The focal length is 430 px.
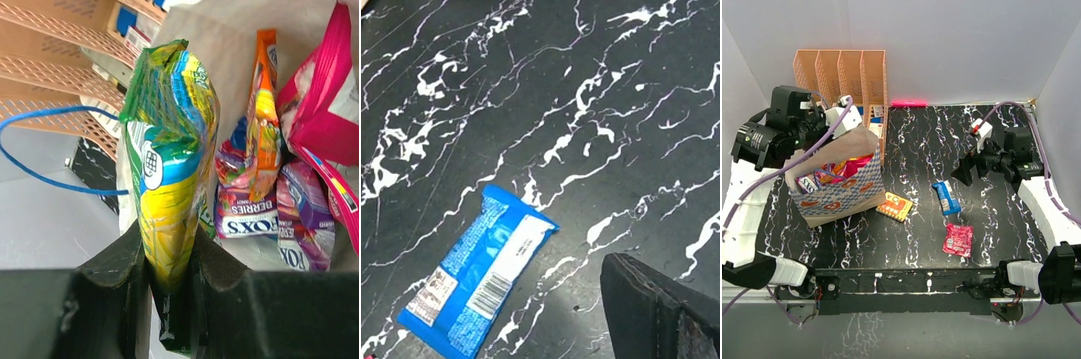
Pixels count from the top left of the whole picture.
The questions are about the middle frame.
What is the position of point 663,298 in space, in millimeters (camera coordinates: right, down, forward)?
(28, 28, 100)

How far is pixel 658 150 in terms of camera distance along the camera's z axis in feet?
1.145

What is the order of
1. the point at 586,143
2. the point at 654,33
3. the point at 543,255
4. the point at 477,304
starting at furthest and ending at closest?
the point at 654,33, the point at 586,143, the point at 543,255, the point at 477,304

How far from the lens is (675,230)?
1.090 feet

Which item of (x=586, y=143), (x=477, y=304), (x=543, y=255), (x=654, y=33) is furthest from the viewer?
(x=654, y=33)

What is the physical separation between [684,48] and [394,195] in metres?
0.263

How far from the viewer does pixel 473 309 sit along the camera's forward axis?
29.7 cm

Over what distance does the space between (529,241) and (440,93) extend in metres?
0.148

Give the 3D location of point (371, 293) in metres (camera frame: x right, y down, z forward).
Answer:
(-0.130, 0.087, 0.318)

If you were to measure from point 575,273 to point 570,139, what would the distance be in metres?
0.106

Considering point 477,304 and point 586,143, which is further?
point 586,143

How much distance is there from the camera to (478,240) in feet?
0.998

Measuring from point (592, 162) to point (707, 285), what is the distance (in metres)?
0.124

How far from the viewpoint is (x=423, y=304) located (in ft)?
0.991

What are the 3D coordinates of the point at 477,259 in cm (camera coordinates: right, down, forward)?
(-4.5, 5.7, 30.2)

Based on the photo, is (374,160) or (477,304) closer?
(477,304)

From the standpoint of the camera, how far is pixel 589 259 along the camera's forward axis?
326 millimetres

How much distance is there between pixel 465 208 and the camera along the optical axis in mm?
336

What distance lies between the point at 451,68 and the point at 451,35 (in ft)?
0.102

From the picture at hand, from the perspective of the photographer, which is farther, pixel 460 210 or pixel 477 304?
pixel 460 210

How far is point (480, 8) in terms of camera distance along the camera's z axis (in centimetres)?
38.2

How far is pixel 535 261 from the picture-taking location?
32.5 cm
